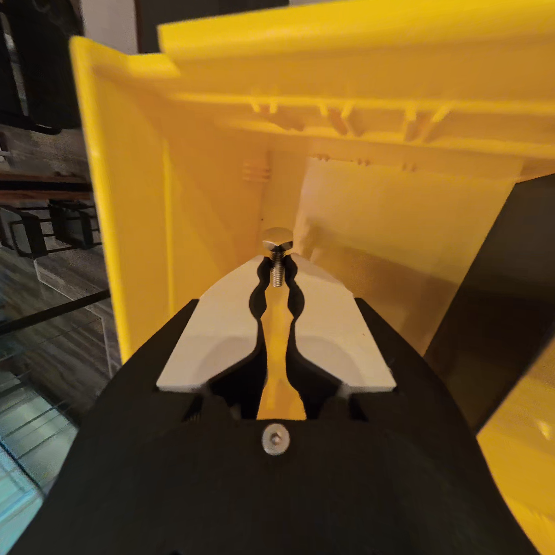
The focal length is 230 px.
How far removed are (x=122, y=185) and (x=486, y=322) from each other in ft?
0.486

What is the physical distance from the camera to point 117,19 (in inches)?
6.85

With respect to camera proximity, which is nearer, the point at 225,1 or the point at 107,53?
the point at 107,53

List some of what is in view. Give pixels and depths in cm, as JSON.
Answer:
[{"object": "small silver hex-head bolt", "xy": [277, 242], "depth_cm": 12.1}, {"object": "yellow bin", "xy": [210, 180], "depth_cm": 12.1}, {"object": "black divider", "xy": [495, 300], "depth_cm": 8.9}]

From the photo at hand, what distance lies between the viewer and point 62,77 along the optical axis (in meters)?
1.010

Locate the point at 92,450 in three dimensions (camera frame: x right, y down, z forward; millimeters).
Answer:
(-40, 38, 51)

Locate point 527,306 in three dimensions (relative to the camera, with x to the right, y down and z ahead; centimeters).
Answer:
(7.7, 0.9, 7.2)

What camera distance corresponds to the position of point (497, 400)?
0.233 feet

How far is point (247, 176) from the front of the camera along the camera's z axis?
143 mm

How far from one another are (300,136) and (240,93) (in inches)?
1.42

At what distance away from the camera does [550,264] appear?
0.224ft

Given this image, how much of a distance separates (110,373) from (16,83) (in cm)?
302.1

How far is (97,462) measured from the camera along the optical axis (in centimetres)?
4.9

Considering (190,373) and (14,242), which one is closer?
(190,373)

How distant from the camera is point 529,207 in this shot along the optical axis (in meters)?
0.090

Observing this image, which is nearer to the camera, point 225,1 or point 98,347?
point 225,1

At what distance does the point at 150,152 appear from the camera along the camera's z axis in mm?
91
